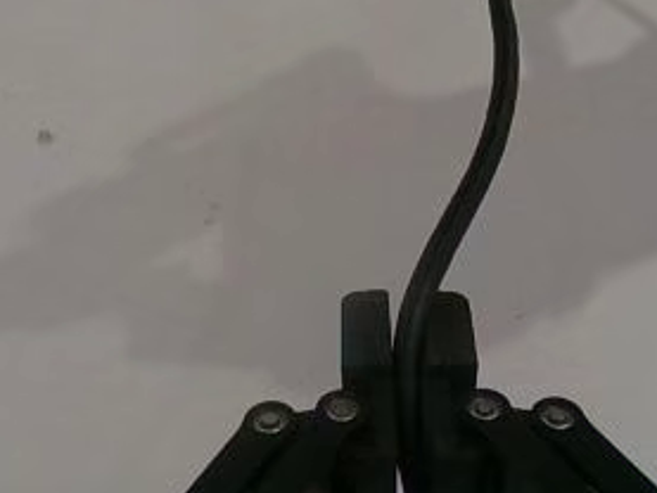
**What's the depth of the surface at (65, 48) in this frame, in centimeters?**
33.4 centimeters

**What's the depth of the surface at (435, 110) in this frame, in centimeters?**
29.0 centimeters

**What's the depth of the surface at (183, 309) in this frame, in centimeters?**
27.4 centimeters

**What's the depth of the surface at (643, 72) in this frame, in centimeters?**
28.2 centimeters

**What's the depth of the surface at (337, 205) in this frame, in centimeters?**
28.1 centimeters

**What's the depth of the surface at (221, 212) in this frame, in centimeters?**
28.7 centimeters

